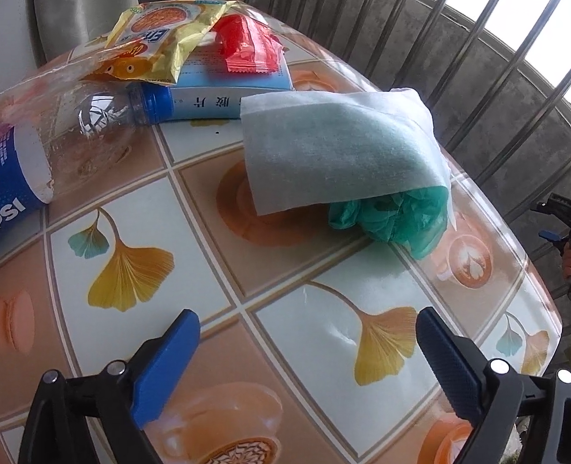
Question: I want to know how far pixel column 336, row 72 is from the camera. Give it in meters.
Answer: 0.257 m

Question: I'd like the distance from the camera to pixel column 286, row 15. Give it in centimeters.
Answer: 116.1 cm

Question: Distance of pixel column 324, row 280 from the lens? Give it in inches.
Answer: 5.5 in

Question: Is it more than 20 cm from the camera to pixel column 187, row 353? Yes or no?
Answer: no

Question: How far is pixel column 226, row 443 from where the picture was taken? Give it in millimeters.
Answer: 90 mm

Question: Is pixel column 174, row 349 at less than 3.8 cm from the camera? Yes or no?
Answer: no

